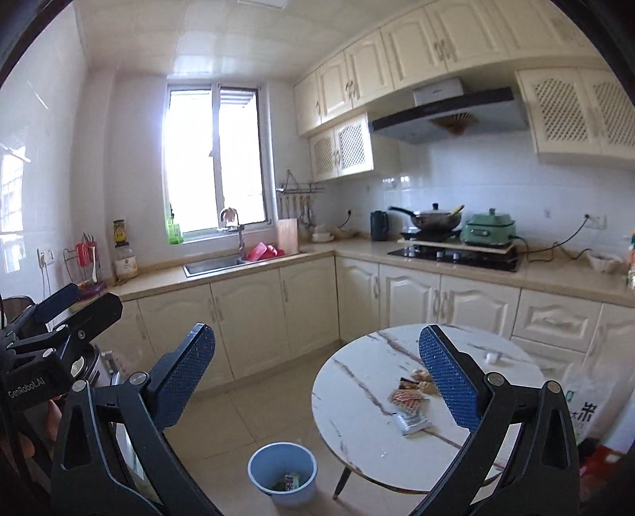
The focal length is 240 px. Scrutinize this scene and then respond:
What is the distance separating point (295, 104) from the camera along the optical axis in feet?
7.062

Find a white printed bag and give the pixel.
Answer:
(587, 401)

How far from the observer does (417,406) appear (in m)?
0.403

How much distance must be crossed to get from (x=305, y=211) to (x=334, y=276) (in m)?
0.798

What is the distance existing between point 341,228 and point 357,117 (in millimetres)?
1098

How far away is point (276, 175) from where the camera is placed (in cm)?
214.7

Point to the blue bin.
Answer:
[283,472]

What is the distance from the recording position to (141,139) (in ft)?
4.765

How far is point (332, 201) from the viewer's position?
2472 millimetres

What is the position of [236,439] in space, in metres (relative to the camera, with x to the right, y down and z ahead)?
(-0.429, 1.013, 1.025)

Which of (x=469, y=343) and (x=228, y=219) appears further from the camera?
(x=228, y=219)

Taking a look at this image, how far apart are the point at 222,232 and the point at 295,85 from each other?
167.0 centimetres

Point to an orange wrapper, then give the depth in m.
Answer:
(407, 399), 0.415 m

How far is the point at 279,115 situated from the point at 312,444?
2.606m

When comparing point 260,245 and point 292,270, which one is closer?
point 292,270

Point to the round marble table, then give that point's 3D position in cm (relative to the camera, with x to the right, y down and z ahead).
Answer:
(357, 433), at (8.2, 33.5, 37.0)

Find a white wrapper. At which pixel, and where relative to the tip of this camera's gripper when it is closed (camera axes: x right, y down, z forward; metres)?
[413, 423], offset (0.188, 0.284, 0.233)

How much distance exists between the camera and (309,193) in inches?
91.73

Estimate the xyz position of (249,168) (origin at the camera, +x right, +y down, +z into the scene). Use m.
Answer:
(-0.604, -0.815, 2.141)

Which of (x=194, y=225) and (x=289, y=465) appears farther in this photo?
(x=194, y=225)

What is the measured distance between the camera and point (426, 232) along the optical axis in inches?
51.94

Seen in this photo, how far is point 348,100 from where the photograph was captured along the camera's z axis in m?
1.569
